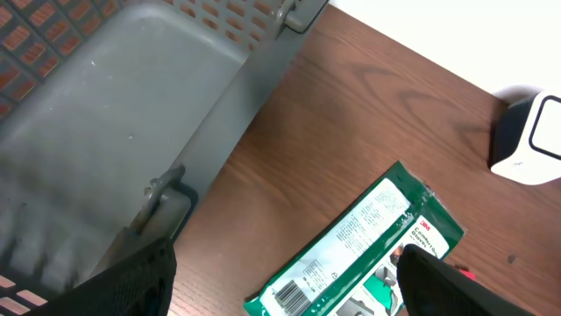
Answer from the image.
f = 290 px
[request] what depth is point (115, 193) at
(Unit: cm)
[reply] 34.1 centimeters
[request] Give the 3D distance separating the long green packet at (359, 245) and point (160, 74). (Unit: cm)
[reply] 35.5 centimeters
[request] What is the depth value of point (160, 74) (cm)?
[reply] 38.8 centimeters
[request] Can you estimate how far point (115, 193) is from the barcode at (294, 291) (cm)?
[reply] 24.8 centimeters
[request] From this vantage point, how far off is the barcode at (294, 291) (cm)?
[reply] 34.8 centimeters
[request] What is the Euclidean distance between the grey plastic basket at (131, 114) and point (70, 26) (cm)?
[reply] 11.8 centimeters
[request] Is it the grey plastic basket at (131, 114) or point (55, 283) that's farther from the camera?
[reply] the grey plastic basket at (131, 114)
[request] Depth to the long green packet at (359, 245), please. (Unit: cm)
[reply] 37.7 centimeters
